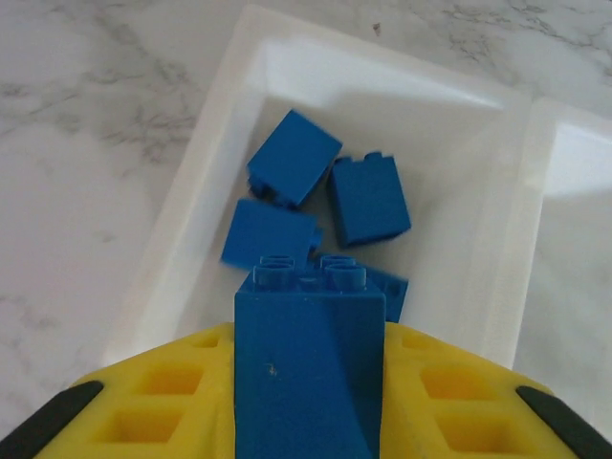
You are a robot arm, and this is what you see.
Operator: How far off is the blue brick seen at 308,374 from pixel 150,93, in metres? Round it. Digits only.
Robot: 0.20
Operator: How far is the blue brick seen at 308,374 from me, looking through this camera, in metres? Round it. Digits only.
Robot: 0.08
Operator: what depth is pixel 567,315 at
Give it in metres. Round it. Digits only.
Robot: 0.21
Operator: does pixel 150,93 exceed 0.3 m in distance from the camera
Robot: no
